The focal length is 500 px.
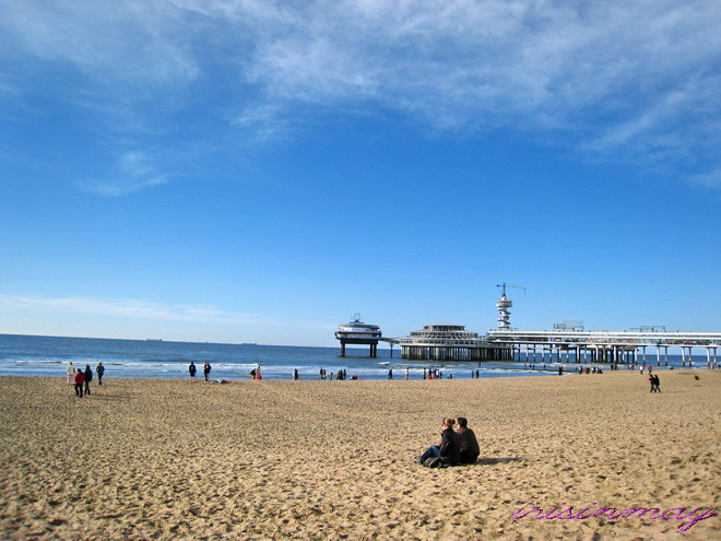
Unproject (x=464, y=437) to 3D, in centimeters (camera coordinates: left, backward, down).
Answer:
(-179, -863, 286)

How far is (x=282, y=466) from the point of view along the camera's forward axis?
29.5ft

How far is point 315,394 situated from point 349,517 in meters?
18.9

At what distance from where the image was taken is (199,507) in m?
6.64

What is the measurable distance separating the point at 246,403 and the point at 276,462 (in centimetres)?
1116

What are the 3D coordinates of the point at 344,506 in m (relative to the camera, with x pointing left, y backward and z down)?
(0.20, -6.46, 3.03)

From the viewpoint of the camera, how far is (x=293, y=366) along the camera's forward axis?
65062 mm

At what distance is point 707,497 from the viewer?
5543 millimetres

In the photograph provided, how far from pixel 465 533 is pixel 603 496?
6.37ft

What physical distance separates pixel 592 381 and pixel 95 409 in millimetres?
31958

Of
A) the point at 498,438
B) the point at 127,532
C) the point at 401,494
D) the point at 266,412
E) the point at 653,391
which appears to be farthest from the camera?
the point at 653,391

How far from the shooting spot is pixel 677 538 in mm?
4645

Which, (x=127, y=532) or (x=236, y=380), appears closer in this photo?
(x=127, y=532)

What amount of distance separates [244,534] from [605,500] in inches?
165

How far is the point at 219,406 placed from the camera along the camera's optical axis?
1902 cm

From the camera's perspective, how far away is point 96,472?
8.51 metres

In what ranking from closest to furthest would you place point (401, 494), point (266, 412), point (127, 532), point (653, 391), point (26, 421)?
point (127, 532) < point (401, 494) < point (26, 421) < point (266, 412) < point (653, 391)

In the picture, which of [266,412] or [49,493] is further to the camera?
[266,412]

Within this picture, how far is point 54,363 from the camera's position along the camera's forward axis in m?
51.1

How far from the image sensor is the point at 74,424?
13.8 meters

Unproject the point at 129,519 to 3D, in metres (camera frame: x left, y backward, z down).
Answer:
(2.85, -6.21, 3.07)

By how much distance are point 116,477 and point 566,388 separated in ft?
89.9

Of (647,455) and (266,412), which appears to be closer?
(647,455)
